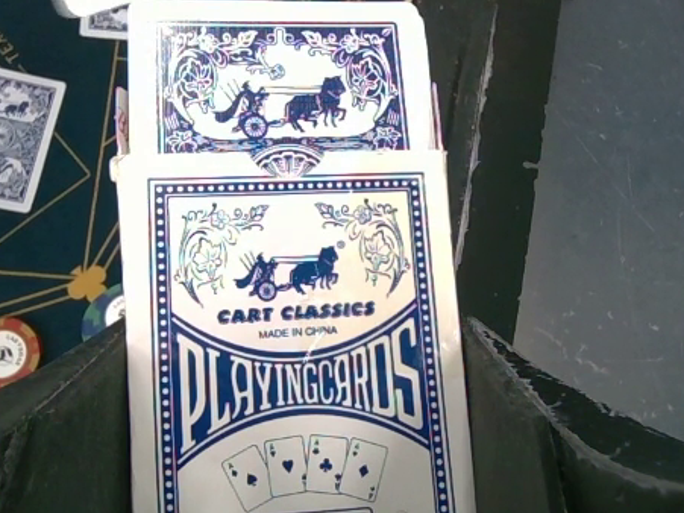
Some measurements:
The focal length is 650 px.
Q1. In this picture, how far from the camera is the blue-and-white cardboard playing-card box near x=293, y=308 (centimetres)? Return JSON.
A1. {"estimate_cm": 12.4}

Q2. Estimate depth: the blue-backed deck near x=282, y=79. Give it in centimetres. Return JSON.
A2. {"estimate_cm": 13.4}

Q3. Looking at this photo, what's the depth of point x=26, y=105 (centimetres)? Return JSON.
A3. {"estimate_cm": 40.2}

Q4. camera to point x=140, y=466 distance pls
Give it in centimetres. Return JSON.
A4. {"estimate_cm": 7.0}

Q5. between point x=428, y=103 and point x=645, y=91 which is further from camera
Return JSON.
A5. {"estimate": "point x=645, y=91"}

